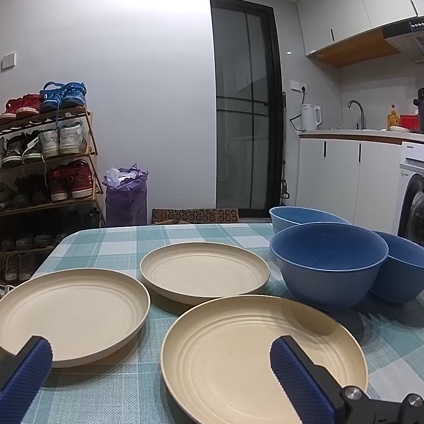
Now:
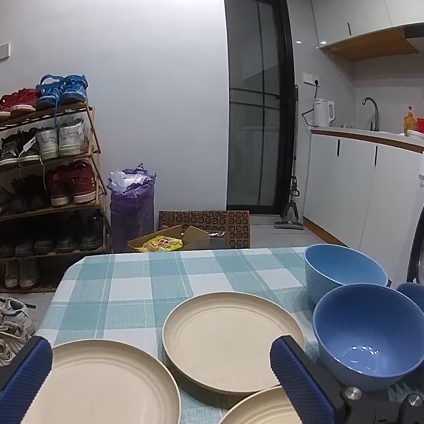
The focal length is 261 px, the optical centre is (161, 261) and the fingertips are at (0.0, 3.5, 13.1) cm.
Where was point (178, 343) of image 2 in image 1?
[155, 276]
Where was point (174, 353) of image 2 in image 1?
[151, 280]
